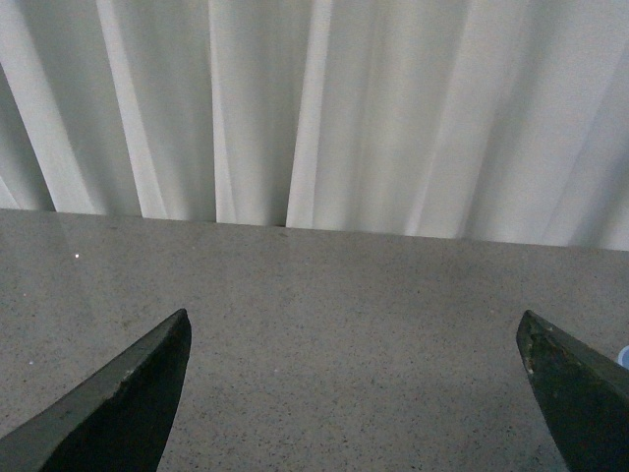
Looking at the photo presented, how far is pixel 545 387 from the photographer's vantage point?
88 mm

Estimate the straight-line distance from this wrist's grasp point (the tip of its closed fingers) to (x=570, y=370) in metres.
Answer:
0.049

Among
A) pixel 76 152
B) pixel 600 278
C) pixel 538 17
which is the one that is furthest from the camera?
pixel 76 152

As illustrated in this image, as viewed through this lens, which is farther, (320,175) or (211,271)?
(320,175)

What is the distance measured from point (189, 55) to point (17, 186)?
0.402 meters

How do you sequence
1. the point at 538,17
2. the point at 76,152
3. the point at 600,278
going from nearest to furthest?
the point at 538,17 < the point at 600,278 < the point at 76,152

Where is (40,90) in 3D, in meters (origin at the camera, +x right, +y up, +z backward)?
(-0.389, 0.215, -0.553)

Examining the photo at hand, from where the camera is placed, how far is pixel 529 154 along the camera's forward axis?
0.562 m

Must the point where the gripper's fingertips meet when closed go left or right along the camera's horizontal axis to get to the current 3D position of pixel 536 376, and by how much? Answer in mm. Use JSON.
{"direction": "right", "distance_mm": 43}

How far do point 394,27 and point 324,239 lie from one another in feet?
1.052

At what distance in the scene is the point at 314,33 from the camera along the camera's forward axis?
18.91 inches

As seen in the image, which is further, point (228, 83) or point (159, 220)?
point (159, 220)

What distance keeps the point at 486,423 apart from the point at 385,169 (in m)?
0.380

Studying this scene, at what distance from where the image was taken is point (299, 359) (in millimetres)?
427

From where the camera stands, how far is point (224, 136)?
56.7cm

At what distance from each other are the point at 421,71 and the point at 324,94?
0.440 feet

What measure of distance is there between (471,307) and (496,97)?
28.4 centimetres

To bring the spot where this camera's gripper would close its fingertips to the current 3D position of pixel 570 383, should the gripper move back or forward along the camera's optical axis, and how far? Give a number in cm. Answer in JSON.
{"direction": "back", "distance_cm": 2.1}

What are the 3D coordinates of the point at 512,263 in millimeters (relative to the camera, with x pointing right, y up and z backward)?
(306, -33, -601)

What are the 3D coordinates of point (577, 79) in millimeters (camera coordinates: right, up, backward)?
(334, 206, -492)

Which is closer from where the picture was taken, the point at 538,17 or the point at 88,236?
the point at 538,17

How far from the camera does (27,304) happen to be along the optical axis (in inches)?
19.22

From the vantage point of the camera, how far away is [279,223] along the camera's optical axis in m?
0.700

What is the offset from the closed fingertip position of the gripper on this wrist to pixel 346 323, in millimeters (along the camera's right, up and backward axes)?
(30, -77, -376)

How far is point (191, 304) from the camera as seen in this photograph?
49.6cm

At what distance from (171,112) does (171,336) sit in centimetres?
56.6

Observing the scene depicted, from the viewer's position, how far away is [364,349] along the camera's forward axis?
442mm
